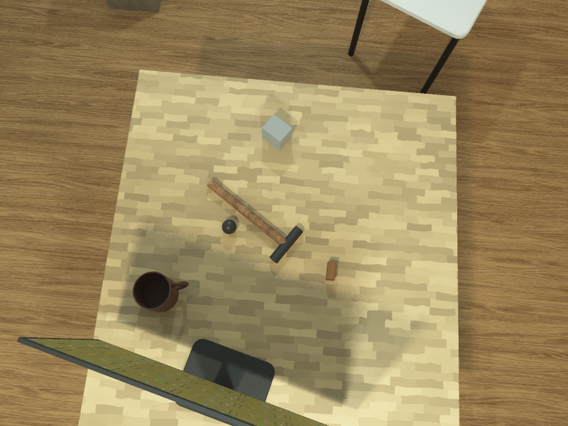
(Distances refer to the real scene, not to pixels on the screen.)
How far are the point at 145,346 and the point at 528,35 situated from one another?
2.220m

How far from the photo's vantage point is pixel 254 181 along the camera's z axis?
4.563ft

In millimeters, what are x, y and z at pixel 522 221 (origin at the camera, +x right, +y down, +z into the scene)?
(1022, 35, 2136)

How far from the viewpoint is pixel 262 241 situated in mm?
1348

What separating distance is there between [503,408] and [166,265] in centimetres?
145.8

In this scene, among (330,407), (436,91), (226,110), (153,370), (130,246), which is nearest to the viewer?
(153,370)

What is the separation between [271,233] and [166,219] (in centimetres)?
29.1

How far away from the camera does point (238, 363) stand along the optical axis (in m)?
1.256

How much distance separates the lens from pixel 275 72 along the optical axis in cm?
228.8

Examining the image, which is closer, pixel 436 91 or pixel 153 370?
pixel 153 370

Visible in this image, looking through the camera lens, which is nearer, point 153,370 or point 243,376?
point 153,370

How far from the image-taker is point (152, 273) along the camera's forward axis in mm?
1227

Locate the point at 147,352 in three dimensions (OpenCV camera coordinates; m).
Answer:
(-0.348, 0.355, 1.267)

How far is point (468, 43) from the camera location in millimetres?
2353

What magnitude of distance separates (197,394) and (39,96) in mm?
1848

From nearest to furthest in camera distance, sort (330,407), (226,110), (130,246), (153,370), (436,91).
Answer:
(153,370)
(330,407)
(130,246)
(226,110)
(436,91)

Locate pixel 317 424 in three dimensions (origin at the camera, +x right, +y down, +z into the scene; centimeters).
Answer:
(7.2, 45.6, 107.0)

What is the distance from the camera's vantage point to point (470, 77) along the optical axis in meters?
2.307

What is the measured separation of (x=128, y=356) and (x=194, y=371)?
0.233 m

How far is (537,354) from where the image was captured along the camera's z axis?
1.995m

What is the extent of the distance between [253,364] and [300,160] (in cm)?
56.6

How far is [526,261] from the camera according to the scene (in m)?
2.091
